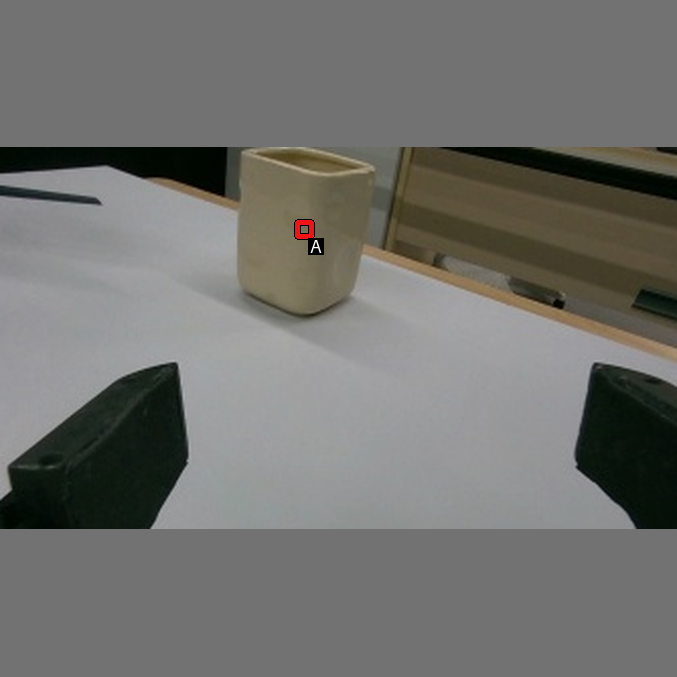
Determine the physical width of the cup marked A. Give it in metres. It's about 0.096 m across.
